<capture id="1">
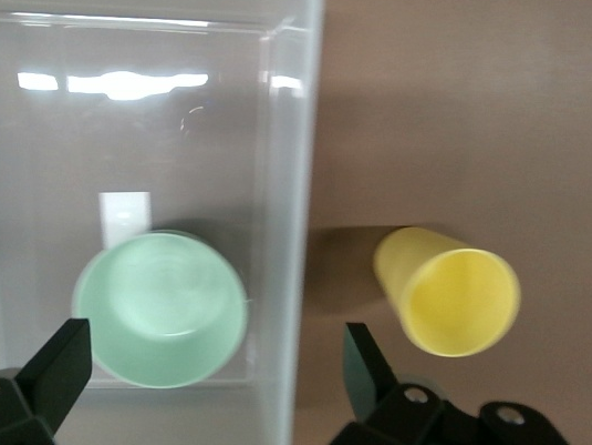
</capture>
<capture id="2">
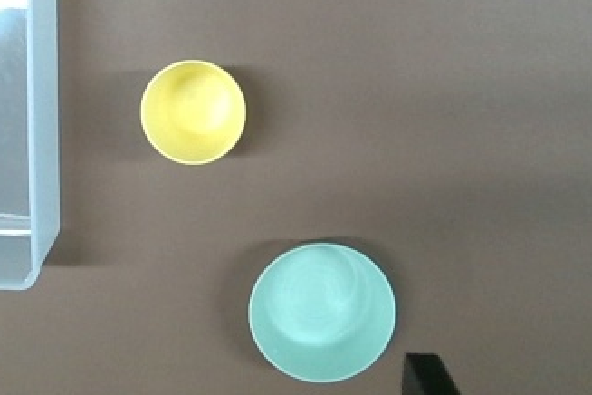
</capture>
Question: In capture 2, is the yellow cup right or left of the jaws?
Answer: left

